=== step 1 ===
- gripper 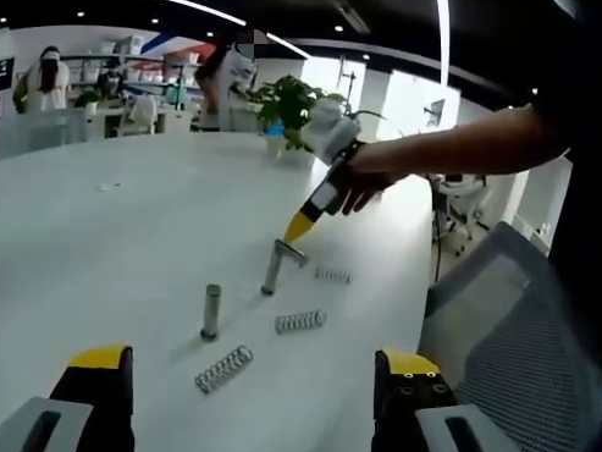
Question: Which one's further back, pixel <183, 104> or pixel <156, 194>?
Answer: pixel <183, 104>

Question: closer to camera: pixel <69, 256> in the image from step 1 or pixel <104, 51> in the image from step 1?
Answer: pixel <69, 256> in the image from step 1

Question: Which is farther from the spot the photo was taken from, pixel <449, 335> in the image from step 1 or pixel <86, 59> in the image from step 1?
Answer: pixel <86, 59> in the image from step 1

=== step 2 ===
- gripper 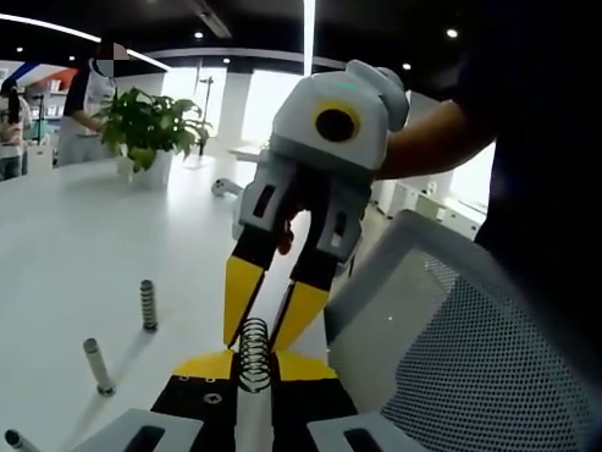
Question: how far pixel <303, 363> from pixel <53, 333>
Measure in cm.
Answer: 25.4 centimeters

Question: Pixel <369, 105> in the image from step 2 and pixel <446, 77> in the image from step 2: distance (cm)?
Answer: 489.3 centimeters

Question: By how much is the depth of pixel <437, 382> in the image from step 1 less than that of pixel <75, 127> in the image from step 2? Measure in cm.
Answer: 86.5 centimeters

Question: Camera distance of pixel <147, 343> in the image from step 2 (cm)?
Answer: 19.6 centimeters

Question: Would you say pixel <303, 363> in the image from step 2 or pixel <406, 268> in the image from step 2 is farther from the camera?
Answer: pixel <406, 268> in the image from step 2

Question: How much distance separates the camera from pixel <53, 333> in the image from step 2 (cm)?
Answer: 15.1 centimeters

